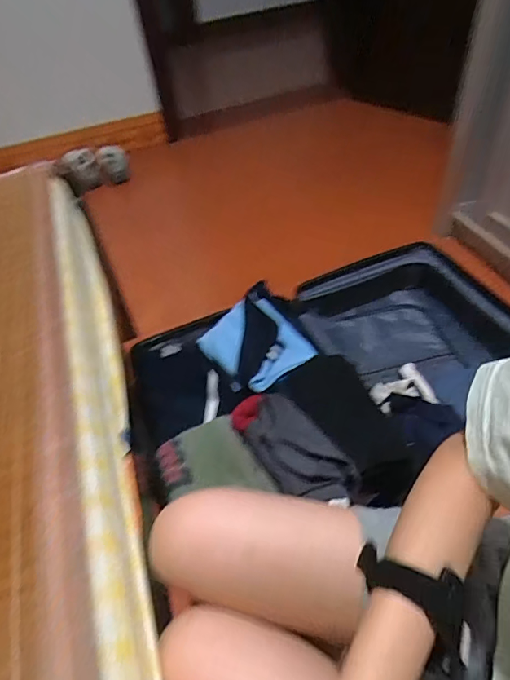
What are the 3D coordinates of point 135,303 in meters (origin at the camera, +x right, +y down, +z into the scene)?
(-0.414, -0.126, 1.572)

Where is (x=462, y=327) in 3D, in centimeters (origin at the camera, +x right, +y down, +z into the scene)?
(49.2, -3.0, 107.5)

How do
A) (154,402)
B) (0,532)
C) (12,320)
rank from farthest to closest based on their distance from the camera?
(154,402), (12,320), (0,532)

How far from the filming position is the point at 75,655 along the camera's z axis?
310 mm

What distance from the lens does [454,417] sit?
2.772ft

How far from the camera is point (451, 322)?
1.099m

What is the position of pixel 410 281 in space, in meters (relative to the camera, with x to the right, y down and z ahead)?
(0.402, -0.151, 1.172)

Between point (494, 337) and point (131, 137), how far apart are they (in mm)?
1449

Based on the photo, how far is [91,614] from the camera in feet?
1.092

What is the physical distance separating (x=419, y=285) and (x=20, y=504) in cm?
102.8

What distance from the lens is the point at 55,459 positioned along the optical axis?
42.2cm

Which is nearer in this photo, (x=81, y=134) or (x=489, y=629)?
(x=489, y=629)

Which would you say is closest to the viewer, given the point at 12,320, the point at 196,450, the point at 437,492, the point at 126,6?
the point at 437,492

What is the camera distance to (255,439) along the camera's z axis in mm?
766

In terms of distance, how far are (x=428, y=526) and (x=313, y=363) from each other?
1.906 feet

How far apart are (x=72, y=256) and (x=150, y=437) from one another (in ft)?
1.262

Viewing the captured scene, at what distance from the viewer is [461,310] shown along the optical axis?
1.077 m

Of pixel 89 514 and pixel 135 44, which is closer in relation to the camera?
pixel 89 514

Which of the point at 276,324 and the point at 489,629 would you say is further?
the point at 276,324

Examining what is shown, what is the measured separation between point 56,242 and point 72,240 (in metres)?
0.041

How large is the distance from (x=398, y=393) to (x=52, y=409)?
2.134 ft

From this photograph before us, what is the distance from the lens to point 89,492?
0.403 metres

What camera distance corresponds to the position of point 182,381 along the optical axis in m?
0.908
